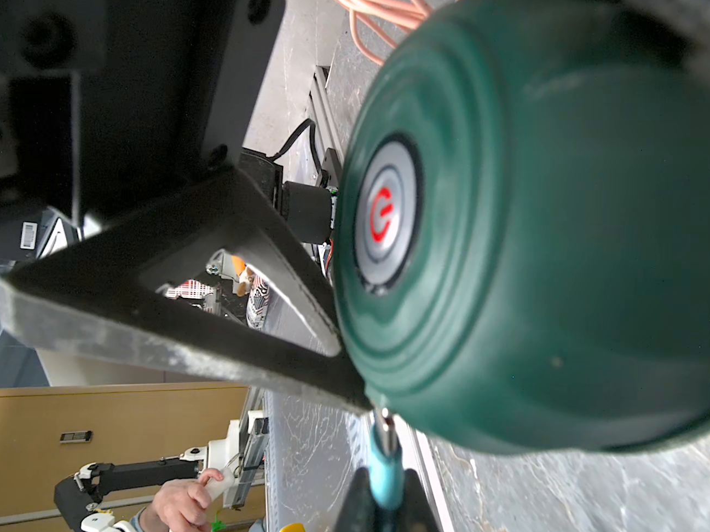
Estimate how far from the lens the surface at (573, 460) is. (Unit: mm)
Its depth is about 144mm.

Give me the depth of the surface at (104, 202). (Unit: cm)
I'd say 9.7cm.

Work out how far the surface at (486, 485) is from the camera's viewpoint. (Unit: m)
0.190m or so.

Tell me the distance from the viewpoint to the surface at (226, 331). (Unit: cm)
Around 8.8cm.

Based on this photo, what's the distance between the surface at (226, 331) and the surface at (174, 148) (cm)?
Around 5.2cm.

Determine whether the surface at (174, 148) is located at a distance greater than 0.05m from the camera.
Yes

